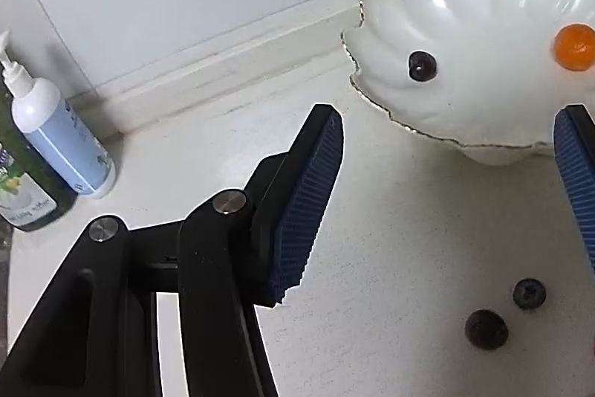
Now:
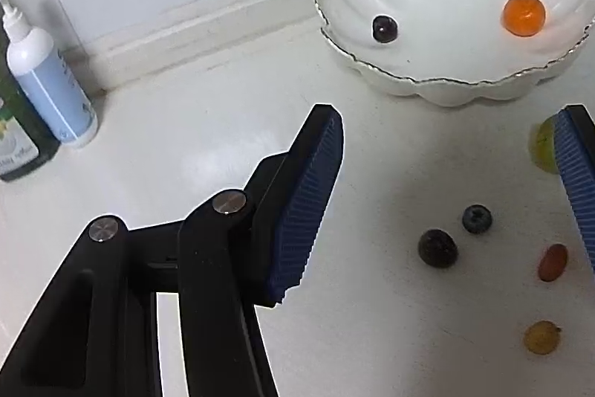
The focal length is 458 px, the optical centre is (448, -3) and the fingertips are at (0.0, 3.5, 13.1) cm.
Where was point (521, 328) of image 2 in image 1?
out of view
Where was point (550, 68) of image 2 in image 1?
out of view
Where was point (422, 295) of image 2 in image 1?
[468, 377]
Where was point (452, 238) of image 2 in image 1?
[503, 318]
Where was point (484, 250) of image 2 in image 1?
[537, 328]
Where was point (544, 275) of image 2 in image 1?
out of view
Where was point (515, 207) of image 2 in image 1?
[571, 279]
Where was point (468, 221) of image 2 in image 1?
[520, 298]
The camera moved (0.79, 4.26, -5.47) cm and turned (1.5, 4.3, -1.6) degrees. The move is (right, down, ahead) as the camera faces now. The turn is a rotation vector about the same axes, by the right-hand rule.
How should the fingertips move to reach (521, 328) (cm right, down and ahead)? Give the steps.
Match in image 1: out of view, so can't triangulate
Estimated depth ≈ 23.8 cm
Right of the camera ≈ 4.8 cm
Down from the camera ≈ 21.5 cm
Offset = (right, down, depth) - fingertips = (4.8, 21.5, 23.8) - (0.0, 3.5, 13.1) = (4.8, 18.0, 10.7) cm
Between the fingers? no
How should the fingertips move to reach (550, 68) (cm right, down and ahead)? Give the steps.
Match in image 1: out of view, so can't triangulate
Estimated depth ≈ 37.2 cm
Right of the camera ≈ 8.5 cm
Down from the camera ≈ 5.9 cm
Offset = (right, down, depth) - fingertips = (8.5, 5.9, 37.2) - (0.0, 3.5, 13.1) = (8.5, 2.4, 24.1) cm
Between the fingers? no
